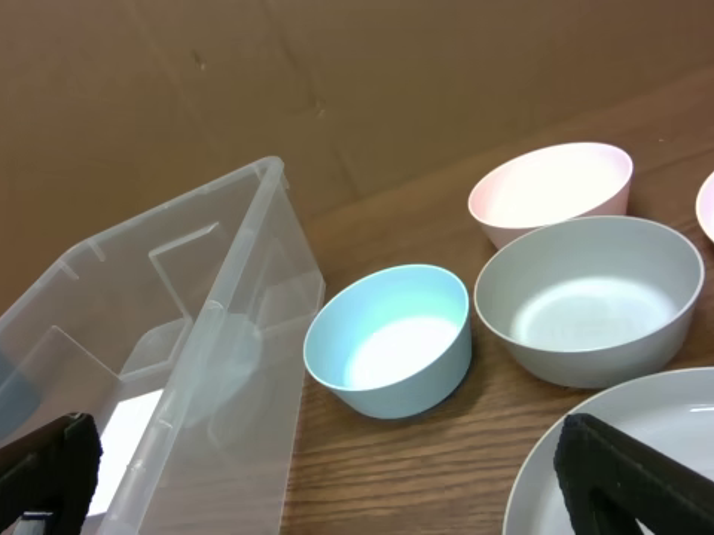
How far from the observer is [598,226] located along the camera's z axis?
0.328 m

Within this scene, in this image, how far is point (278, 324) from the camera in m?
0.356

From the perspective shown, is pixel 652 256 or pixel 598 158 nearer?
pixel 652 256

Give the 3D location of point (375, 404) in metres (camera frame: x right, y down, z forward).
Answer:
(0.011, 0.086, 0.303)

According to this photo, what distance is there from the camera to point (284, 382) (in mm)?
344

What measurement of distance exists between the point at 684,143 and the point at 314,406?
1.258 ft

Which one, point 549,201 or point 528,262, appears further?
point 549,201

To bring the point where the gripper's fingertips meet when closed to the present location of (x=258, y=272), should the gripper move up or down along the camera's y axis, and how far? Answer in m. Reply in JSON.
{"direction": "up", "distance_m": 0.031}

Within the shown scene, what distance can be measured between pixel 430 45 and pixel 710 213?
0.325 m

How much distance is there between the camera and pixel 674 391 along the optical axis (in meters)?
0.251

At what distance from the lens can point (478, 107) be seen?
0.569 m

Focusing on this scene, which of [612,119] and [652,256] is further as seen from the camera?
[612,119]

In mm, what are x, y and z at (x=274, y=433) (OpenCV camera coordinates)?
(-54, 107, 308)

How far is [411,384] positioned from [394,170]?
37.6cm

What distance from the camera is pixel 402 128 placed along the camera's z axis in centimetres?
58.5

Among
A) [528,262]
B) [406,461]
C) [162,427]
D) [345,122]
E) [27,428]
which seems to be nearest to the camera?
[162,427]

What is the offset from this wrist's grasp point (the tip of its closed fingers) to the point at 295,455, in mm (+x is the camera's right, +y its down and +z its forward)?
(-35, 94, 233)

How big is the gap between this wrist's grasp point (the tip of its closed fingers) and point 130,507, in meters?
0.114

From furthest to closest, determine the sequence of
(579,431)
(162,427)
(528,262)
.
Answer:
(528,262) > (162,427) > (579,431)

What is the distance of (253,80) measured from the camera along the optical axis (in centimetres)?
55.9

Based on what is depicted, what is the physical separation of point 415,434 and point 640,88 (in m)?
0.465

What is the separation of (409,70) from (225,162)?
0.836 ft

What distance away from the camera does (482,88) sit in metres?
0.557

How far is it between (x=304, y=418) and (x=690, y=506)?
0.309m

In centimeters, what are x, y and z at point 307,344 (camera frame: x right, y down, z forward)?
(-3.6, 5.5, 34.4)

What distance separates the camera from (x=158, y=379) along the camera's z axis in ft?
1.538

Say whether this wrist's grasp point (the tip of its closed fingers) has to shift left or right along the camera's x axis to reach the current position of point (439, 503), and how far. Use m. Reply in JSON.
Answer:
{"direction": "right", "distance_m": 0.051}
